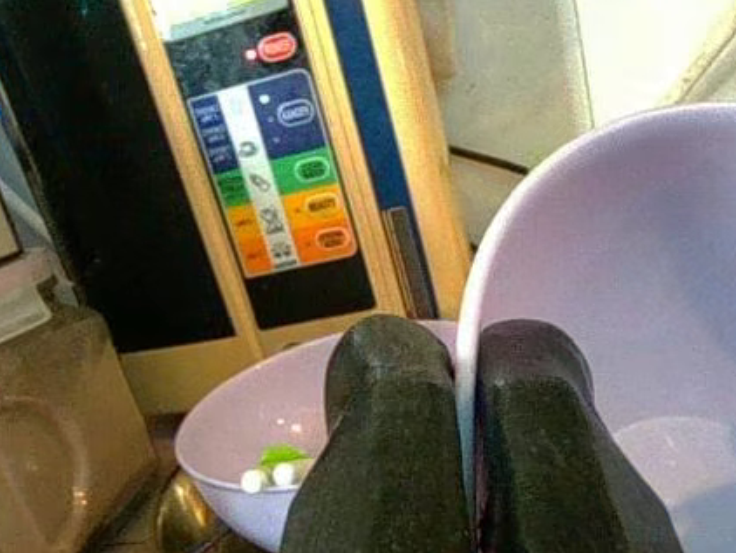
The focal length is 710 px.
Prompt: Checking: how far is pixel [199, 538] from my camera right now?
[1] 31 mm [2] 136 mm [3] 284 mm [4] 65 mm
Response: [3]

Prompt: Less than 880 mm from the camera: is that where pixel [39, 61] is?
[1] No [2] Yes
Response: [2]

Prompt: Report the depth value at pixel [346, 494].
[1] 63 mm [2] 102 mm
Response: [1]

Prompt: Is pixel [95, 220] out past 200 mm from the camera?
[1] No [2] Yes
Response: [2]

